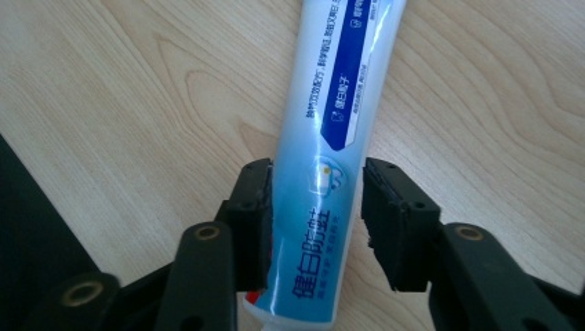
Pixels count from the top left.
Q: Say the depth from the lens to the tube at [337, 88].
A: 5 inches
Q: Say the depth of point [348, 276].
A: 6 inches
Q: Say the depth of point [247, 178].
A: 3 inches
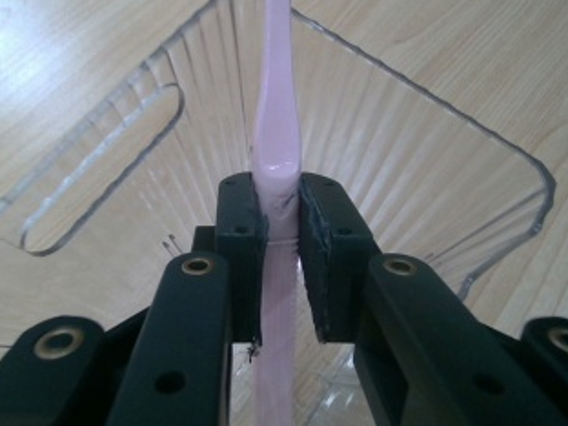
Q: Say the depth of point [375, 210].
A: 8 inches
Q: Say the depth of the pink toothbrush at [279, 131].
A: 4 inches
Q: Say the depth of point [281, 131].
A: 4 inches
